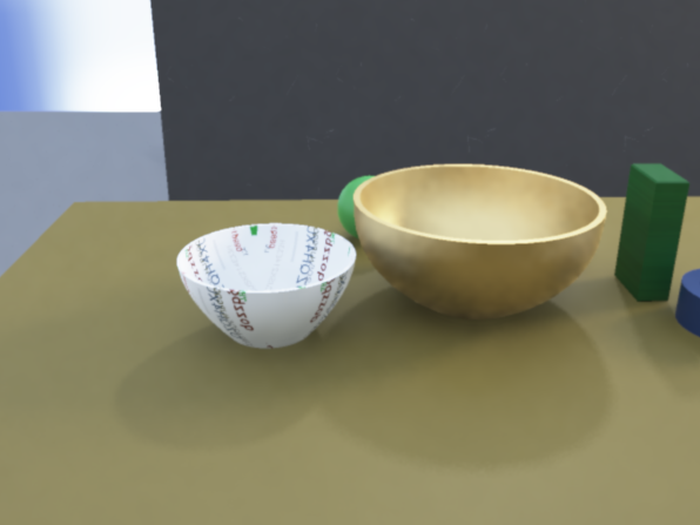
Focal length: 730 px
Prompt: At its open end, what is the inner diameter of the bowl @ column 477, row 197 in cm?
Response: 11.6

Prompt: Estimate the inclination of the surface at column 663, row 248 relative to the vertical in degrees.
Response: 0

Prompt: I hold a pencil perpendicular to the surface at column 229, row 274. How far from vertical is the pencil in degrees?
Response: 59

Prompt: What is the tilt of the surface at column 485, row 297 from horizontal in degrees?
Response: 59

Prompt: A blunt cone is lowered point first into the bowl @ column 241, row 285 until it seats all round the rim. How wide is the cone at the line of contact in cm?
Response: 7.8

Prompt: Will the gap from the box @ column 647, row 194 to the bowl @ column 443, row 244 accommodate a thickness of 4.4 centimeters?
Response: nope

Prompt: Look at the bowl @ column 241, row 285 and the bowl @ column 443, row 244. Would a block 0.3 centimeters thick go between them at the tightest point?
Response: yep

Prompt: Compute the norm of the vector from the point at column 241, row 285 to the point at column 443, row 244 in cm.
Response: 11.1

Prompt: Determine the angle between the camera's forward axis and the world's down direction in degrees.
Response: 67

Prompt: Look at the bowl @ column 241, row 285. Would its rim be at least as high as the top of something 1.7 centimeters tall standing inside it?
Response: yep

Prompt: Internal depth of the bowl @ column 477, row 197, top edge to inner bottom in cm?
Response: 4.8

